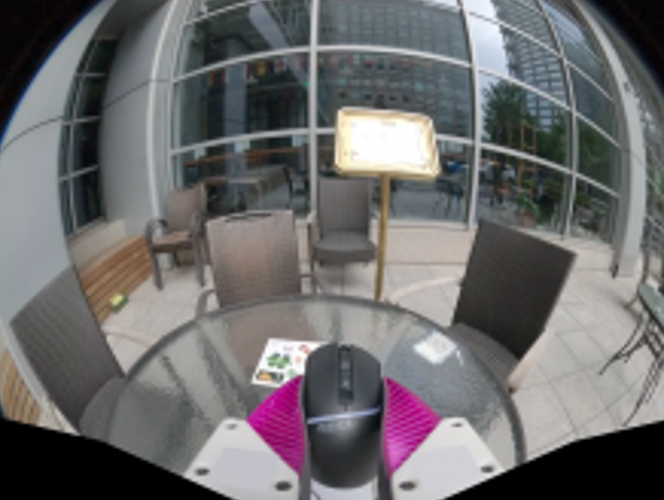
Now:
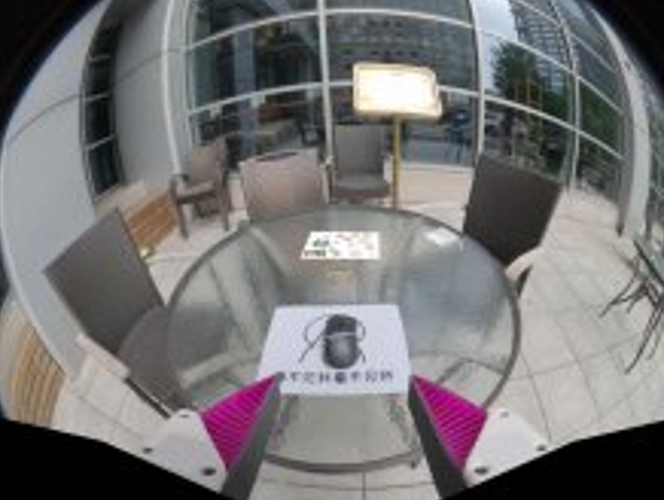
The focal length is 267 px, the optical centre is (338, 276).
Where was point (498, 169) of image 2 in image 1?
[499, 236]
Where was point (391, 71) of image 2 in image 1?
[382, 118]
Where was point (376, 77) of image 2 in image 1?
[363, 126]
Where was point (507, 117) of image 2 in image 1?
[499, 163]
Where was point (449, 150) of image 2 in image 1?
[439, 201]
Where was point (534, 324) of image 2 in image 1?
[530, 398]
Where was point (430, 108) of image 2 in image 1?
[426, 165]
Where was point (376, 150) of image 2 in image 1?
[362, 206]
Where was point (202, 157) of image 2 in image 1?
[180, 203]
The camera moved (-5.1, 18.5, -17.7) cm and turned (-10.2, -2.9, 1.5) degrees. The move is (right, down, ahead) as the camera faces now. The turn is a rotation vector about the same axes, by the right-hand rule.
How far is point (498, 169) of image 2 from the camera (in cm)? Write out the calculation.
Same point in image 1: (499, 236)
Lens distortion: too large to triangulate
Estimated depth ≈ 113.5 cm
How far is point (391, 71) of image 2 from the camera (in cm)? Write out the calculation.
Same point in image 1: (382, 118)
Lens distortion: too large to triangulate
Estimated depth ≈ 103.9 cm
